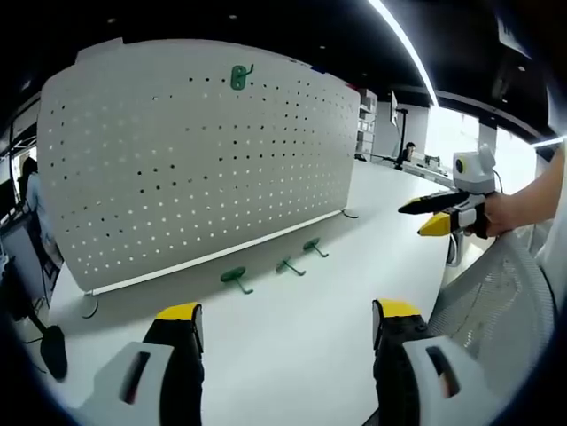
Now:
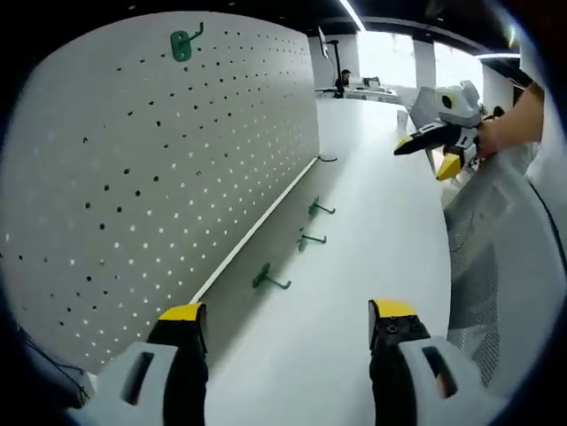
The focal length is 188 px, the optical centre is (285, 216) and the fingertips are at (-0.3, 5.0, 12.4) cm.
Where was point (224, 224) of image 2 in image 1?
[226, 225]
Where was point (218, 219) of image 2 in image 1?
[223, 218]
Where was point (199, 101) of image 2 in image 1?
[241, 124]
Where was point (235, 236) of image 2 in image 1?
[232, 239]
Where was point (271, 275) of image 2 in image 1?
[241, 279]
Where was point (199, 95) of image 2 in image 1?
[243, 120]
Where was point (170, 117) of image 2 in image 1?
[215, 128]
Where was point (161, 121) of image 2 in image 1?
[208, 128]
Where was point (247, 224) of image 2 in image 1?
[246, 235]
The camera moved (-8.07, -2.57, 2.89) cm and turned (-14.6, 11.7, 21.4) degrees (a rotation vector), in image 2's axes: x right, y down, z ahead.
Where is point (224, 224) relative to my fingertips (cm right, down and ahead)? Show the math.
Match in image 1: (226, 225)
Lens distortion: small
Corrected for the turn = (226, 225) rotated by (14.6, -11.7, -21.4) degrees = (180, 207)
Disparity in x = 180 - 224 = -44 px
Pixels from centre = 180 - 285 = -105 px
Depth = (focal length × move right - pixels from centre × move ahead) / disparity = (188 × (-8.07) - (-105) × 2.89) / (-44) = (-1517.16 - (-303.45)) / (-44) = -1213.71 / (-44) = 27.6 cm
Right of the camera ≈ -9.4 cm
Down from the camera ≈ 1.1 cm
From the fingertips = (right, down, depth) - fingertips = (-9.4, 1.1, 27.6) - (-0.3, 5.0, 12.4) = (-9.1, -3.9, 15.2) cm
Would the fingertips close on that exact spot? no
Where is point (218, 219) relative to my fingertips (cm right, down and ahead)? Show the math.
Match in image 1: (223, 218)
Lens distortion: small
Corrected for the turn = (223, 218) rotated by (14.6, -11.7, -21.4) degrees = (172, 201)
Disparity in x = 172 - 218 = -46 px
Pixels from centre = 172 - 285 = -113 px
Depth = (focal length × move right - pixels from centre × move ahead) / disparity = (188 × (-8.07) - (-113) × 2.89) / (-46) = (-1517.16 - (-326.57)) / (-46) = -1190.59 / (-46) = 25.9 cm
Right of the camera ≈ -9.8 cm
Down from the camera ≈ 0.4 cm
From the fingertips = (right, down, depth) - fingertips = (-9.8, 0.4, 25.9) - (-0.3, 5.0, 12.4) = (-9.5, -4.6, 13.5) cm
Would the fingertips close on that exact spot? no
